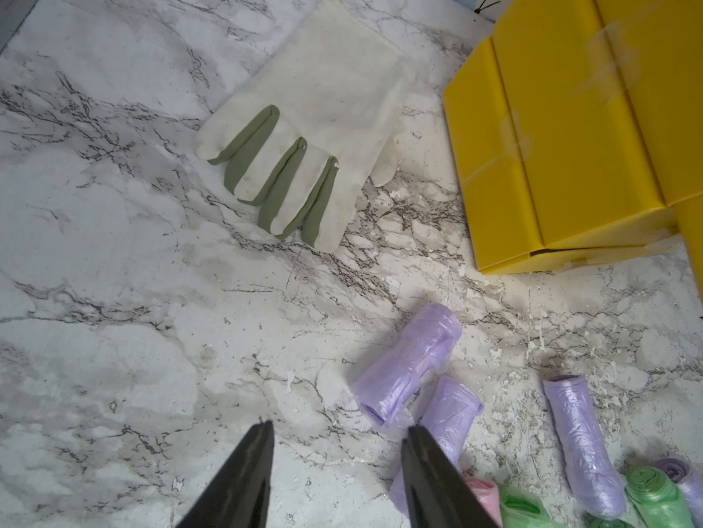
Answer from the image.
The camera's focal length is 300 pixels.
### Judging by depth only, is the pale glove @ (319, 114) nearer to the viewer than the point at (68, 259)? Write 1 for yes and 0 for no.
0

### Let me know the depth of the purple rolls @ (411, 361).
0.229 meters.

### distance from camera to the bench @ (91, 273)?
0.198 meters.

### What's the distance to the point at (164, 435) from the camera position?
0.191 meters.

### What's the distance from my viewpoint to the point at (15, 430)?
0.166 meters.

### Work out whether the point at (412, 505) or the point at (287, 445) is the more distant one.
The point at (287, 445).

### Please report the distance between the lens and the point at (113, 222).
0.210 meters.

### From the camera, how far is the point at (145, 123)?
0.235 meters.

